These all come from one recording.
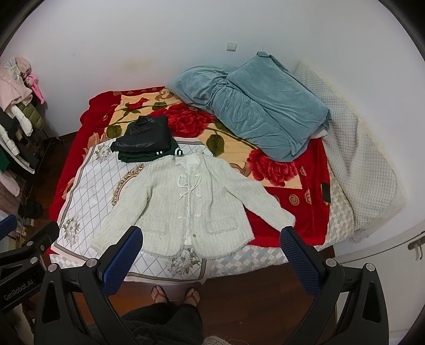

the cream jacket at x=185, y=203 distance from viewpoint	75.1 centimetres
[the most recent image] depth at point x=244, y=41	102.0 centimetres
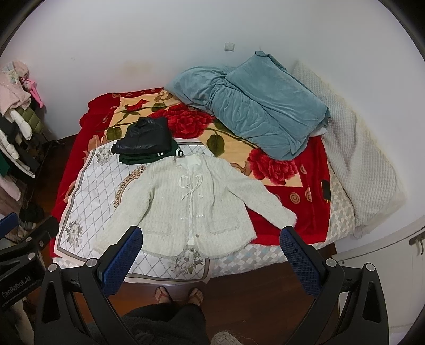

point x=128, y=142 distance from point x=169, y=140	23.3 centimetres
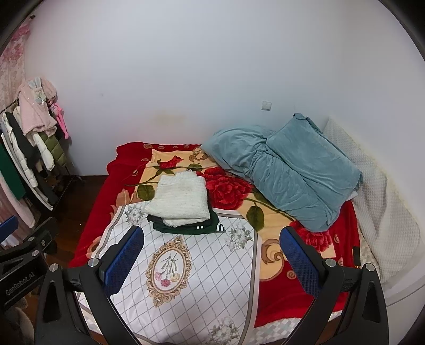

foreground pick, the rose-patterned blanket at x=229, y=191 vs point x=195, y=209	point x=195, y=209
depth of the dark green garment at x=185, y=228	82.5 centimetres
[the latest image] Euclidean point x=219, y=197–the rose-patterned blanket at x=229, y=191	8.6 centimetres
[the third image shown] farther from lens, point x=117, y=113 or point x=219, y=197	point x=117, y=113
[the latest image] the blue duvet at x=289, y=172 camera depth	96.2 centimetres
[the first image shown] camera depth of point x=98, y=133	95.4 centimetres
